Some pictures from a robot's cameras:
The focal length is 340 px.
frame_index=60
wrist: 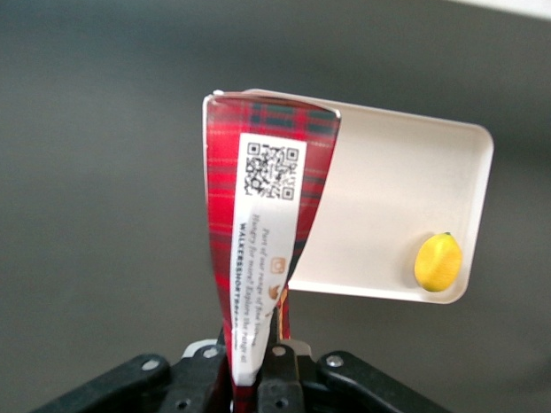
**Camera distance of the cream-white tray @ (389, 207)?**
0.497 meters.

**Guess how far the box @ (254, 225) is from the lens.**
0.097 meters.

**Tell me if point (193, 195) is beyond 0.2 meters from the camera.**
Yes.

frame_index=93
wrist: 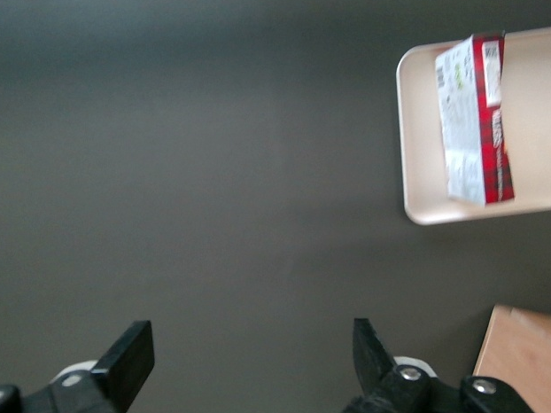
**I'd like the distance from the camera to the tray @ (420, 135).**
0.528 meters.

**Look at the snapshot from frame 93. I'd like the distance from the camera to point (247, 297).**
0.576 meters.

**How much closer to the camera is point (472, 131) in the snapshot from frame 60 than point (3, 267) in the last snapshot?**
0.076 meters.

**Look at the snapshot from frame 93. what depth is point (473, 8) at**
0.502 meters.

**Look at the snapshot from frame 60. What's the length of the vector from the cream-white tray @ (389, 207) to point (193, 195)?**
0.278 meters.

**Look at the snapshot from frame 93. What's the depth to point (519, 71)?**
0.514 meters.

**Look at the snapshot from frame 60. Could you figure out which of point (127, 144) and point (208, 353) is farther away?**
Point (127, 144).

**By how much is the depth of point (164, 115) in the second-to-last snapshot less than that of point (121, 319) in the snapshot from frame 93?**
0.130 meters.

